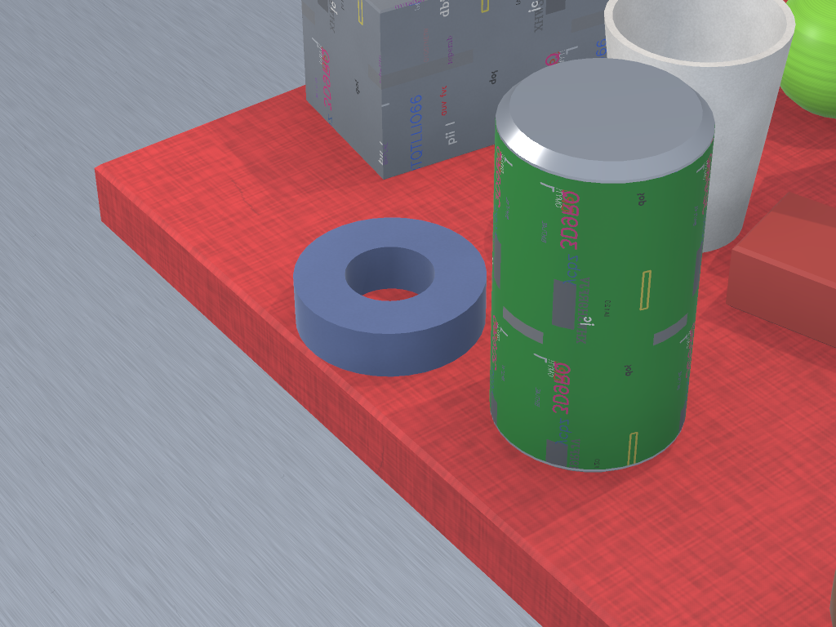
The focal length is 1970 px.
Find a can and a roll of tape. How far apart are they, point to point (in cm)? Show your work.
Can: pixel (597, 260), depth ≈ 58.6 cm
Roll of tape: pixel (395, 324), depth ≈ 67.5 cm
Difference across the image ≈ 6.4 cm
Depth difference = 67.5 − 58.6 = 8.9 cm
Straight-line distance = √(difference across the image² + depth difference²) = √(6.4² + 8.9²) = 11.0 cm
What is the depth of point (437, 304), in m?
0.684
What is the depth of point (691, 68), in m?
0.678
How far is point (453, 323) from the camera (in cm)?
67.9
